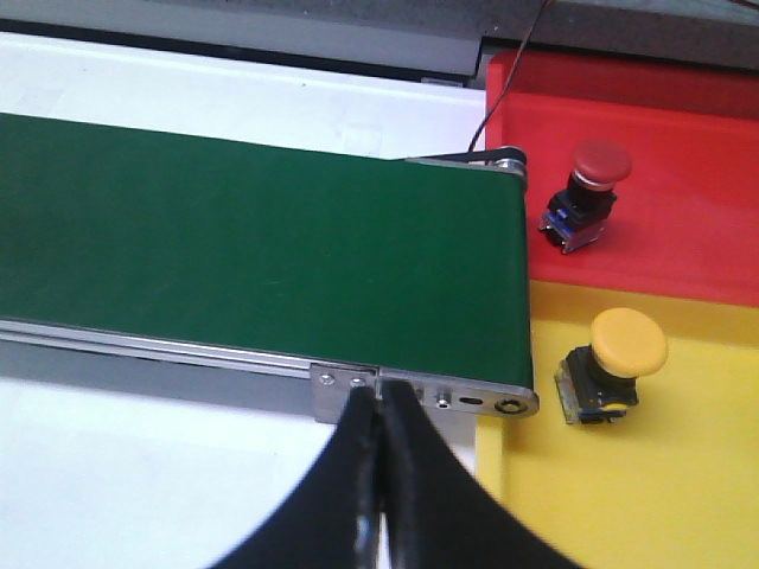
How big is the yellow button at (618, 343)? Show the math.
Real size: about 3.7 cm
Edge pixels: (591, 343), (667, 343)
Size in pixels = 667 - 591 = 76 px
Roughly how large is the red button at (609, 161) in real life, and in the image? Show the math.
Real size: about 3.4 cm
Edge pixels: (575, 161), (631, 161)
Size in pixels = 631 - 575 = 56 px
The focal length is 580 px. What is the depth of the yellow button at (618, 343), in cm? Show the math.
Depth = focal length * real size / size in pixels = 580 * 3.7 / 76 = 28.2 cm
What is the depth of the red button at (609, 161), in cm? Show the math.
Depth = focal length * real size / size in pixels = 580 * 3.4 / 56 = 35.2 cm
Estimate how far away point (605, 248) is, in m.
0.42
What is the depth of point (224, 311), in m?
0.30
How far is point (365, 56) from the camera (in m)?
0.53
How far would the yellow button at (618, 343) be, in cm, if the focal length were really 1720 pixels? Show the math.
Depth = focal length * real size / size in pixels = 1720 * 3.7 / 76 = 83.7 cm
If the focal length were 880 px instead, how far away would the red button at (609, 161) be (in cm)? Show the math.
Depth = focal length * real size / size in pixels = 880 * 3.4 / 56 = 53.4 cm
